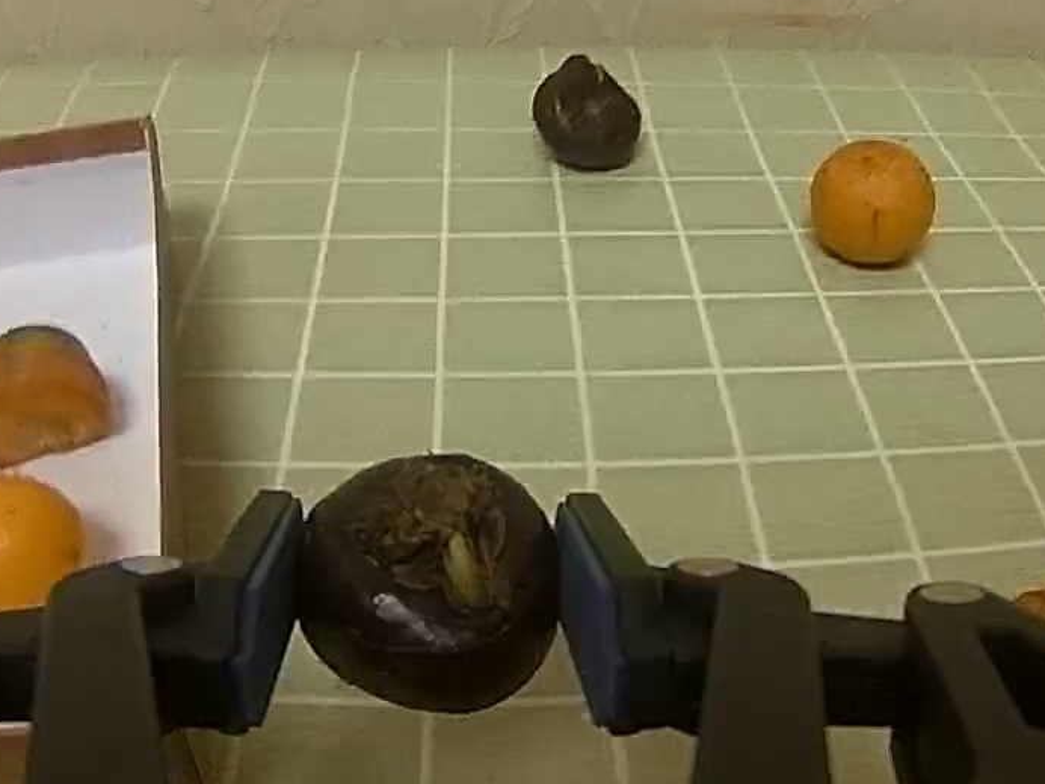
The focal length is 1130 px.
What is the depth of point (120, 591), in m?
0.10
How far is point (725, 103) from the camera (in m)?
0.43
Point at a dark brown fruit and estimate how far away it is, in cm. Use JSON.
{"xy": [431, 565], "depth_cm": 13.5}
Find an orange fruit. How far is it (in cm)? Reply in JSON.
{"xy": [876, 198], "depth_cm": 31.9}
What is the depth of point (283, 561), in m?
0.13
